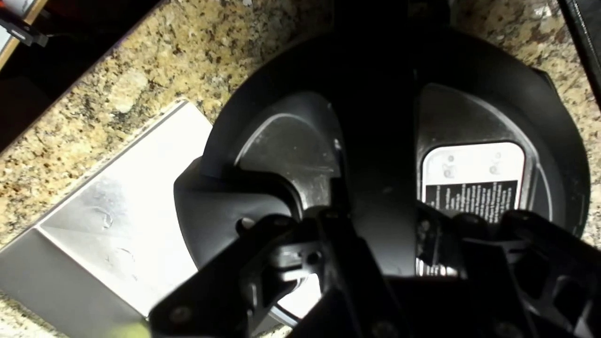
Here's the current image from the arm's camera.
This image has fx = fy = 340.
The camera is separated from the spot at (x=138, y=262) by 75 cm.
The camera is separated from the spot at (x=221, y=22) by 39 cm.
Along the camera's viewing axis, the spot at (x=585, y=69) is 40 cm out.
